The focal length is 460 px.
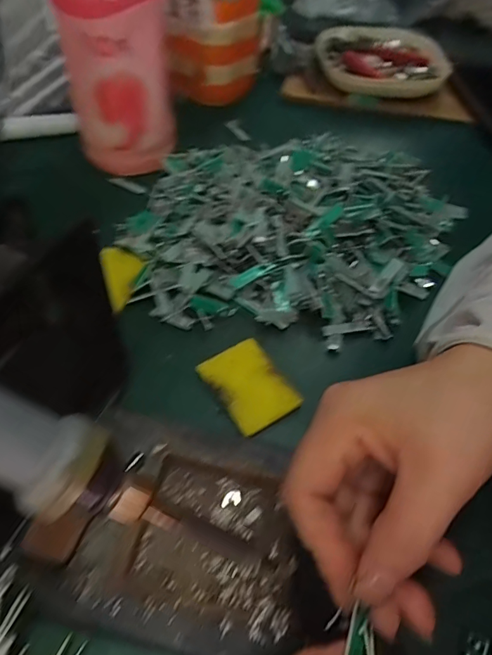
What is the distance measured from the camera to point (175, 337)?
1.004ft

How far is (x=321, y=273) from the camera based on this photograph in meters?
0.32

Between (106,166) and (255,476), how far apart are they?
0.977ft

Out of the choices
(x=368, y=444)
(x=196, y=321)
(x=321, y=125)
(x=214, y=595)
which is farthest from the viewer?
(x=321, y=125)

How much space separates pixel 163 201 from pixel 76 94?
0.11 metres

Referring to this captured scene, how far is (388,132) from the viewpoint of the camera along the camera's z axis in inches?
19.95

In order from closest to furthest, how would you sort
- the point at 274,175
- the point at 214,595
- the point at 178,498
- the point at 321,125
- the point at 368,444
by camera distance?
the point at 368,444, the point at 214,595, the point at 178,498, the point at 274,175, the point at 321,125

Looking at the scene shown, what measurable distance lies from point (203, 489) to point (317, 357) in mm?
113

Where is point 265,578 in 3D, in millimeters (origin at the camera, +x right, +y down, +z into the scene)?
(9, 114, 211)

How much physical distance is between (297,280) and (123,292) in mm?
120

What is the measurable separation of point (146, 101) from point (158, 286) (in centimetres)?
15.7

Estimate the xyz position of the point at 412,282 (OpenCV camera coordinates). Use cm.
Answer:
(12.3, -3.3, 34.4)

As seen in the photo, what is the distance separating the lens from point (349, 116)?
50.3 centimetres

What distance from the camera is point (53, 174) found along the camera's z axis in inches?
15.02

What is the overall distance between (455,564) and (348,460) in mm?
62

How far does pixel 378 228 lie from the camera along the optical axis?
0.33m

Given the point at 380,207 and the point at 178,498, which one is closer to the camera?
the point at 178,498

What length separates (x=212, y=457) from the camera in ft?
0.81

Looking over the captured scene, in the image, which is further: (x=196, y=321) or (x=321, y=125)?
(x=321, y=125)

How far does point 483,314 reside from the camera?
22.1 cm

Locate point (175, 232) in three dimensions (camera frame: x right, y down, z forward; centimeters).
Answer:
(-5.2, -7.0, 34.3)

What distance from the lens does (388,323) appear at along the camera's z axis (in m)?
0.32

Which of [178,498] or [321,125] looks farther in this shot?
[321,125]
